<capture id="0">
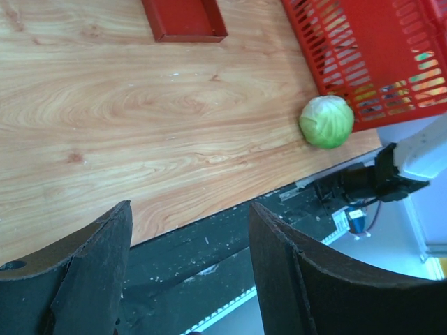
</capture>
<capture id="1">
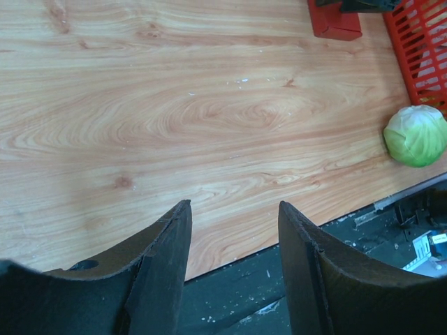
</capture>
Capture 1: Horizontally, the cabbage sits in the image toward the right.
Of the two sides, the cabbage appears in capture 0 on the right.
